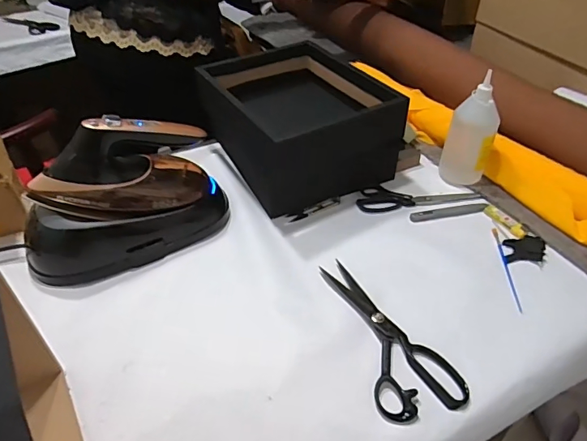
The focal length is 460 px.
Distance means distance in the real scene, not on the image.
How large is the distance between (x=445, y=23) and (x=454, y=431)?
1173mm

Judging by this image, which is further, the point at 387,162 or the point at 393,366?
the point at 387,162

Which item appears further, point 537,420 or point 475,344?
point 537,420

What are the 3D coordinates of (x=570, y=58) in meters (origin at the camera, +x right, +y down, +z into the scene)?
(0.605, -0.354, 1.004)

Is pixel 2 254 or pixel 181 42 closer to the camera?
pixel 2 254

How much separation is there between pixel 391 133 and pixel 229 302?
1.294 feet

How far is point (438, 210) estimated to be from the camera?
0.776 metres

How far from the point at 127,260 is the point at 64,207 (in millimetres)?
114

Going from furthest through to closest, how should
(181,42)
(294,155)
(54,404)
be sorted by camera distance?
(181,42) → (294,155) → (54,404)

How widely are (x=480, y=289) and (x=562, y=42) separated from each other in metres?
0.690

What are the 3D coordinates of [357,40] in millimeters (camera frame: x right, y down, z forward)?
(179, -505, 1291)

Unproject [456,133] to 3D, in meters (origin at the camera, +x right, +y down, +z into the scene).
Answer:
(0.278, -0.149, 0.786)

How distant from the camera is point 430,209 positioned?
0.779 m

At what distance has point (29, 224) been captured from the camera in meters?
0.654

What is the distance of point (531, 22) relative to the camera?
106.7cm

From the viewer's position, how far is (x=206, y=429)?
505 mm

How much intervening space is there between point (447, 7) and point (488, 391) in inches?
44.75

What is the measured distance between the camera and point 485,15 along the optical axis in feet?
3.845

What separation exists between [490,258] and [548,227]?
128mm

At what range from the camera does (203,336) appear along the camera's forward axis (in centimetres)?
59.3

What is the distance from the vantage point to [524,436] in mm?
1176

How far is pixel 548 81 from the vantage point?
1068 millimetres

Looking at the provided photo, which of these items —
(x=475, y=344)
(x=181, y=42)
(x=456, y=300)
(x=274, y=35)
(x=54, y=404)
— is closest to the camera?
(x=54, y=404)
